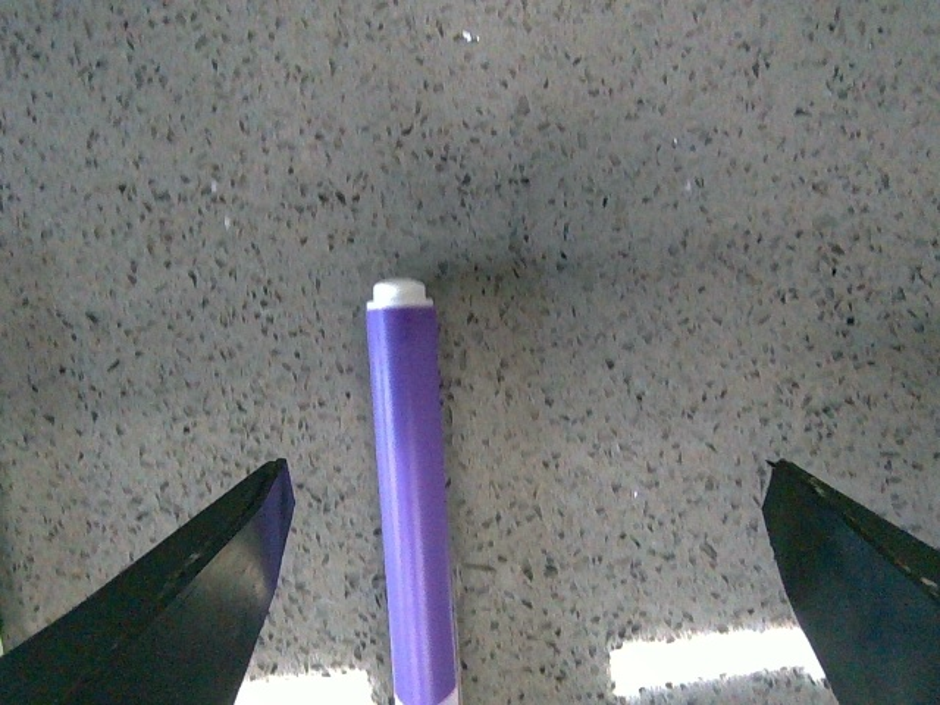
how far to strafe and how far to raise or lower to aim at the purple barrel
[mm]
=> left by 22 millimetres, down by 28 millimetres
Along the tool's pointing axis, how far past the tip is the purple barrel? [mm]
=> 20 millimetres
